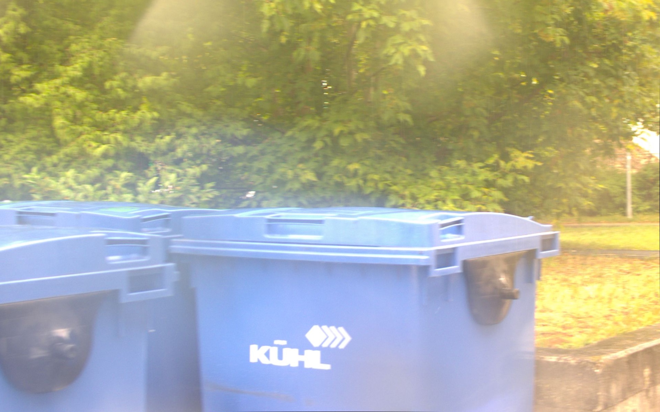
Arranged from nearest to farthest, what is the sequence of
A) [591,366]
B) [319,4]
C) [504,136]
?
[591,366], [319,4], [504,136]

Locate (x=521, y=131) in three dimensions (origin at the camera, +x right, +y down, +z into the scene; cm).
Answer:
(169, -61, 1027)

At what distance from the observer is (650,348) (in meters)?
5.35

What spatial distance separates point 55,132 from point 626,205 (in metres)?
27.0

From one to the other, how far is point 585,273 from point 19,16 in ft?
15.2

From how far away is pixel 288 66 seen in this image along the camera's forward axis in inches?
379

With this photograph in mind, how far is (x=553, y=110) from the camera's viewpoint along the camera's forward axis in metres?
9.99

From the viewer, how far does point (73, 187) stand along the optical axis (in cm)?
765

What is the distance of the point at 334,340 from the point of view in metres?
4.22

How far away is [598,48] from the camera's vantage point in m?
9.73

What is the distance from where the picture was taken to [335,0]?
731 cm

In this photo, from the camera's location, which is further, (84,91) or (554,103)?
(554,103)

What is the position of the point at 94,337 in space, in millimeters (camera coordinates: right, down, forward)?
(-651, 376, 3280)

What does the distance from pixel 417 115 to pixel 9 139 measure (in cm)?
335

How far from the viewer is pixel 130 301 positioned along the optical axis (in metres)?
3.38

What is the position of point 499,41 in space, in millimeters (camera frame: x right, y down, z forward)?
(1400, -1301, 9612)

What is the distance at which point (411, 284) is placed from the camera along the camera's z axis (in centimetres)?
403

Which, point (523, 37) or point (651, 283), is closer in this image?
point (651, 283)

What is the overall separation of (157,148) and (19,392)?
5.57 m

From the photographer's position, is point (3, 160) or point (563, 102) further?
point (563, 102)

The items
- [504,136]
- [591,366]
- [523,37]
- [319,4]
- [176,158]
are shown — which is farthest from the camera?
[504,136]

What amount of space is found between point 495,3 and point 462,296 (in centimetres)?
593

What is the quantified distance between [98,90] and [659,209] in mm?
27537
